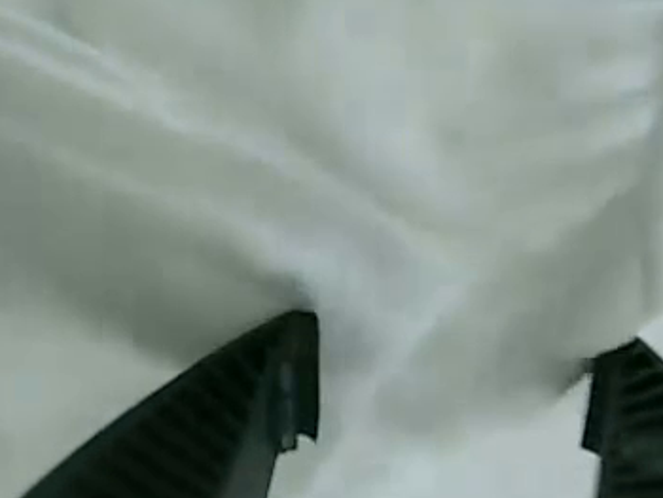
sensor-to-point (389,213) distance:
11.7 centimetres
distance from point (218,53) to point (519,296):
5.4 centimetres
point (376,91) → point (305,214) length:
2.0 centimetres
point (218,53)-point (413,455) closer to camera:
point (218,53)
